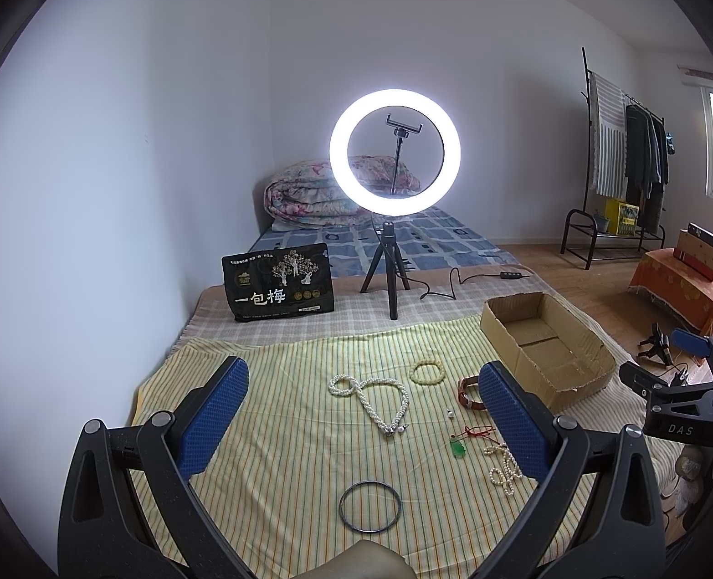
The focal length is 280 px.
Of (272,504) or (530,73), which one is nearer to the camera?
(272,504)

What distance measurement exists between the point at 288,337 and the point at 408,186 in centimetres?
98.6

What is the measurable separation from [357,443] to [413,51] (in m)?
1.990

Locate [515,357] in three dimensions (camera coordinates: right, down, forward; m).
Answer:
(0.255, 0.111, 0.389)

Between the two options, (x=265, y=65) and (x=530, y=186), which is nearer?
(x=265, y=65)

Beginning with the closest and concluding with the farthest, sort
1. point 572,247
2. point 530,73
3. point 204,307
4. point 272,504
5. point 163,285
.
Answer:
point 272,504 < point 163,285 < point 204,307 < point 530,73 < point 572,247

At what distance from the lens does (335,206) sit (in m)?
1.273

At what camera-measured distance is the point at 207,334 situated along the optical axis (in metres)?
0.546

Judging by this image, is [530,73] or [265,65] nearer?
[265,65]

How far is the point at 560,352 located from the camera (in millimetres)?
426

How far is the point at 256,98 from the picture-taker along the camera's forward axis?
112.3 centimetres

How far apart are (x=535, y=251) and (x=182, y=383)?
88.25 inches

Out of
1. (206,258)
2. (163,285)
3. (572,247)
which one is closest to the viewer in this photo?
(163,285)

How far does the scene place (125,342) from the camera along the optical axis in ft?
1.166

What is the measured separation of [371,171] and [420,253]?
1.625 feet

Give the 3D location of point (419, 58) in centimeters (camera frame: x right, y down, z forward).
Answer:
(39.6, -146.5, 130.3)

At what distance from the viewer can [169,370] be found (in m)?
0.425

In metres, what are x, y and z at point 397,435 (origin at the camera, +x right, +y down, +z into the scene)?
(0.053, 0.196, 0.337)

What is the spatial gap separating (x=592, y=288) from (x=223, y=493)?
6.261ft

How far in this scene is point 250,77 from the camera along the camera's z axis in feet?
3.220

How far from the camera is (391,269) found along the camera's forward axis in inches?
23.67

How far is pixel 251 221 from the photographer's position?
117.0cm

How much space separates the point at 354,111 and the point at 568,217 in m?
2.024
